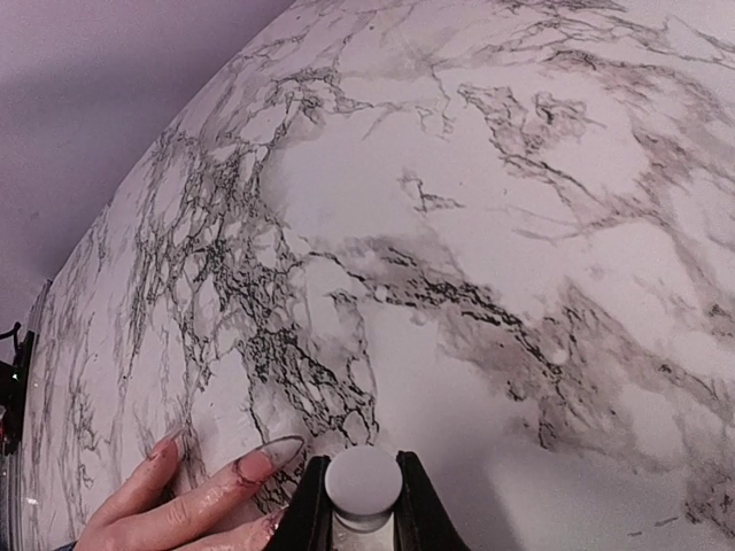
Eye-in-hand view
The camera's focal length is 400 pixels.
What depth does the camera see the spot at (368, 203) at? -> 16.8 cm
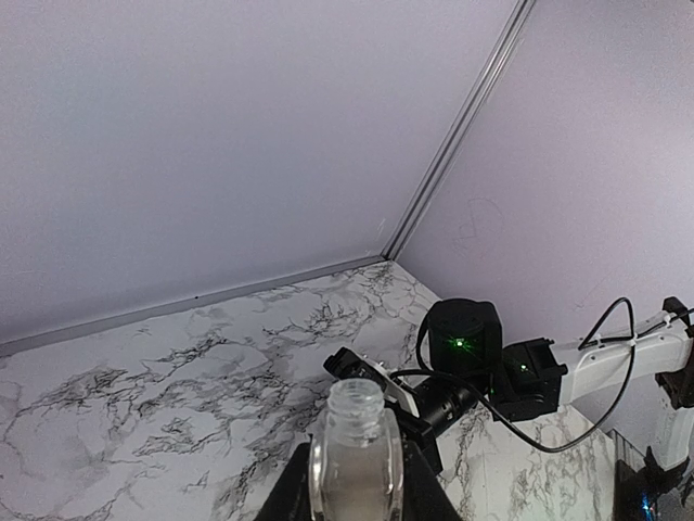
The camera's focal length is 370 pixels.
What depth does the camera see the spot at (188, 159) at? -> 37.3 cm
